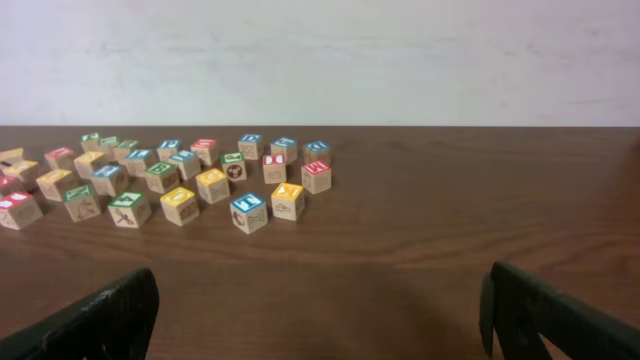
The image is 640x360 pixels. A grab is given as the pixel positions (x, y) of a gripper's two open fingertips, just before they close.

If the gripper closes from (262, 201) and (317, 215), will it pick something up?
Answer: Yes

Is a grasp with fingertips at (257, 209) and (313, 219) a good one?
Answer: No

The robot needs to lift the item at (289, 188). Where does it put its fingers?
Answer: [[269, 203], [309, 211]]

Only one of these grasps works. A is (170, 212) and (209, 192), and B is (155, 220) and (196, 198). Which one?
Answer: B

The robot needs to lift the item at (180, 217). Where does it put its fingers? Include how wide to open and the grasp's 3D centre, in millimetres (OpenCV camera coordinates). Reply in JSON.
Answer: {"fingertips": [[158, 220], [204, 204]], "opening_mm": 54, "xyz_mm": [-161, 40, 387]}

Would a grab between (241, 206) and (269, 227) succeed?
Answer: Yes

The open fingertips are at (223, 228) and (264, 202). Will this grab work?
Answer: Yes

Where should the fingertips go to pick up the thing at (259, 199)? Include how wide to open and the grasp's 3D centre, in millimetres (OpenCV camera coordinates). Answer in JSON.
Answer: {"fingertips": [[221, 212], [281, 226]], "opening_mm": 79, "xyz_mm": [-76, 47, 373]}

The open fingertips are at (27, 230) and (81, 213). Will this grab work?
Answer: No

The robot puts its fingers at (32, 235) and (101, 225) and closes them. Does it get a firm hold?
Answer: No

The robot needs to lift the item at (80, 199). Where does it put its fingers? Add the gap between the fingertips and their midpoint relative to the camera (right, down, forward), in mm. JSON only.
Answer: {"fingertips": [[61, 216], [110, 201]], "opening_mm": 52, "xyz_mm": [-284, 38, 397]}

